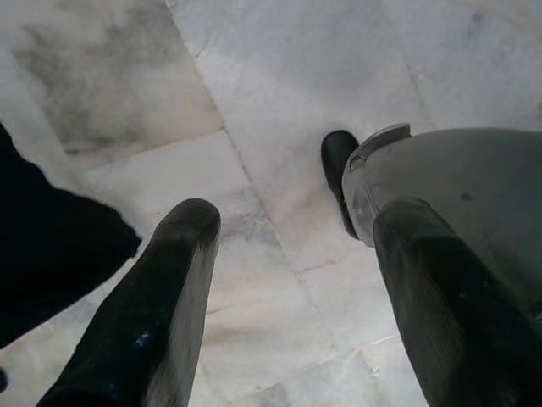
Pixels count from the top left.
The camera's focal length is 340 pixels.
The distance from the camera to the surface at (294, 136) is 0.575m.
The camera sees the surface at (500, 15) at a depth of 0.519m.
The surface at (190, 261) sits 0.070m from the camera.
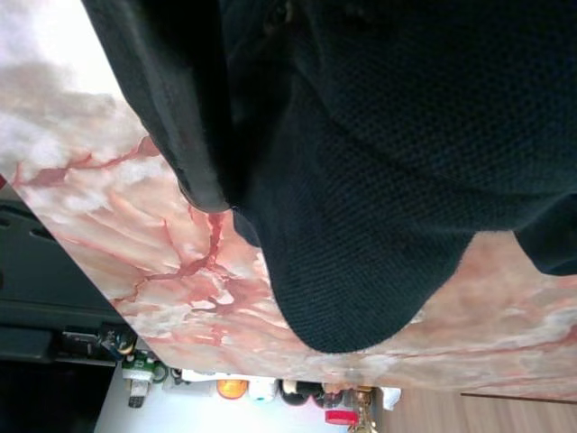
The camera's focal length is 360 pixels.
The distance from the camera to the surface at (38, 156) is 0.232m.
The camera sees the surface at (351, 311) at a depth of 0.063m.
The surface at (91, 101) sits 0.197m from the camera.
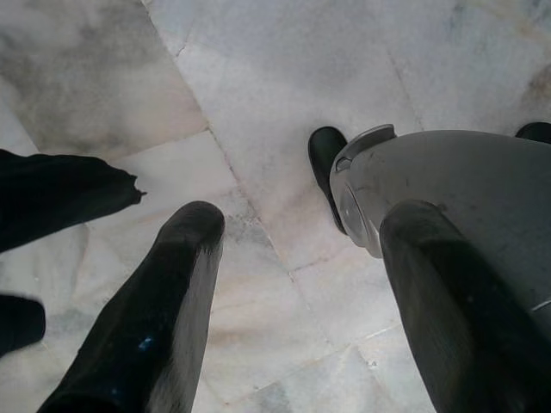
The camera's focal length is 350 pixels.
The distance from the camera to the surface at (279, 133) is 0.577m.
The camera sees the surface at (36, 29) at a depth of 0.560m.
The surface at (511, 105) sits 0.554m from the camera.
